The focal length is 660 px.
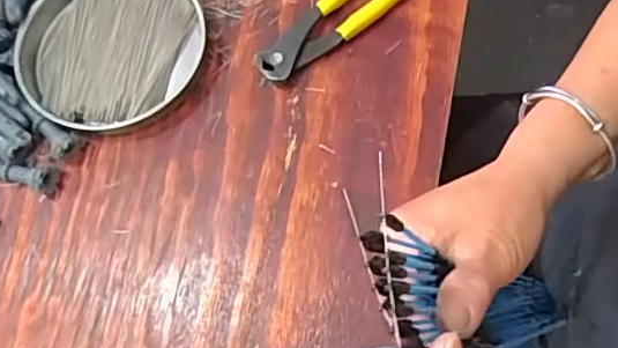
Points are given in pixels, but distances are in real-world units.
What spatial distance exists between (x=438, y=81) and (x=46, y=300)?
300 millimetres

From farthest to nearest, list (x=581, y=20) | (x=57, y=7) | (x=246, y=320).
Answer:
(x=581, y=20), (x=57, y=7), (x=246, y=320)

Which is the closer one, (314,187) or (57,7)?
(314,187)

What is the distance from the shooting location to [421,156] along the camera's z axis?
1.472ft

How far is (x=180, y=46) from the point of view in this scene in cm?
49.7

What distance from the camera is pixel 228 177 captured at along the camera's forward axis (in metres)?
0.469

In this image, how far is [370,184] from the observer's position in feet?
1.478

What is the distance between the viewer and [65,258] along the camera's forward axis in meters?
0.473

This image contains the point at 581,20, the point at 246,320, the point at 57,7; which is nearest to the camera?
the point at 246,320

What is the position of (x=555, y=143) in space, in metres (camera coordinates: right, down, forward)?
(0.123, -0.015, 0.317)

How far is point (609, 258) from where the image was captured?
1.526 feet

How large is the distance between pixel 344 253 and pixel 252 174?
0.285 feet

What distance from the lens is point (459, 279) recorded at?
0.868ft

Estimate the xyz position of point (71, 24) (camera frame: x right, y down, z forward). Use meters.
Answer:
(-0.176, -0.113, 0.522)

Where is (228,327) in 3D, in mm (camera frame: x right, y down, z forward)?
(-50, 98, 439)

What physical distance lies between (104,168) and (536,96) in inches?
11.87

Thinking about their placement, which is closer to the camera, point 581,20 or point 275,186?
point 275,186

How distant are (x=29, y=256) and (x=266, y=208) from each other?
16.2 centimetres

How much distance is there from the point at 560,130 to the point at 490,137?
0.306m

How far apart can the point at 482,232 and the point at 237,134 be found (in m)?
0.234

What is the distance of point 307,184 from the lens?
45.8cm

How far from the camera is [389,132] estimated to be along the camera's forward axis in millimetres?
461

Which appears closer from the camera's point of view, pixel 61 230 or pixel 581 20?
pixel 61 230
